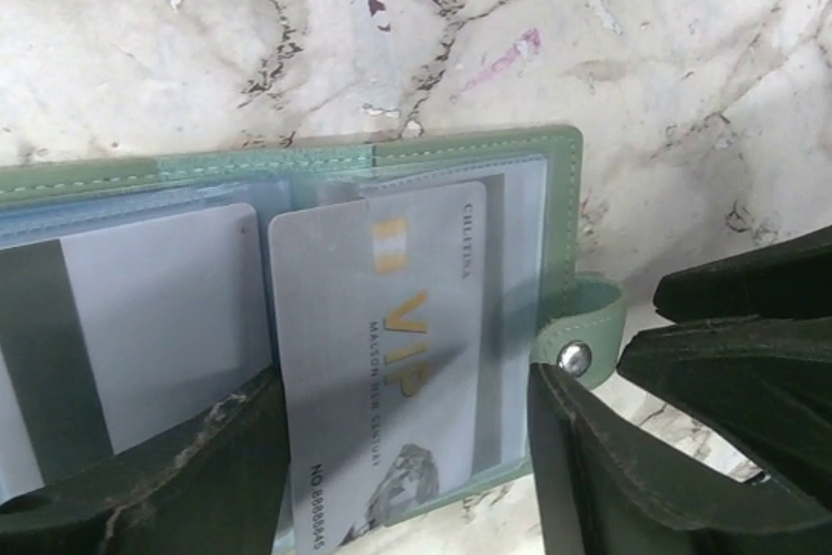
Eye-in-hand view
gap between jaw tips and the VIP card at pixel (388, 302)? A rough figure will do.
2 centimeters
